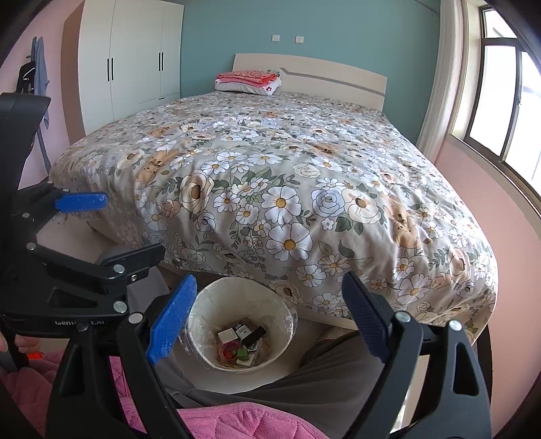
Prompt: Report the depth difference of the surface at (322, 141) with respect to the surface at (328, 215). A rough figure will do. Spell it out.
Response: Thirty-three centimetres.

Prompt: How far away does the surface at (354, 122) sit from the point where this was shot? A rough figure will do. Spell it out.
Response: One hundred sixteen centimetres.

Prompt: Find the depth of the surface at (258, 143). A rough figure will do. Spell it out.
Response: Sixty-two centimetres.

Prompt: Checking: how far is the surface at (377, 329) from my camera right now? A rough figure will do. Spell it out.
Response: Seven centimetres.

